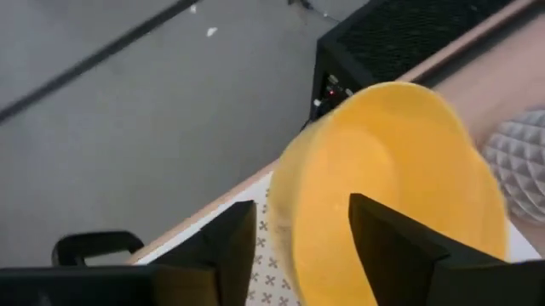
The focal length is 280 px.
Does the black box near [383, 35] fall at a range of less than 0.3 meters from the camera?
No
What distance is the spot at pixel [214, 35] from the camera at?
1.35 meters
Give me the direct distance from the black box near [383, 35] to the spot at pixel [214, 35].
0.93 meters
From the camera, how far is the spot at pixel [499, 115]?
0.33 meters
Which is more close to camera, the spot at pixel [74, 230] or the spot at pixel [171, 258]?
The spot at pixel [171, 258]
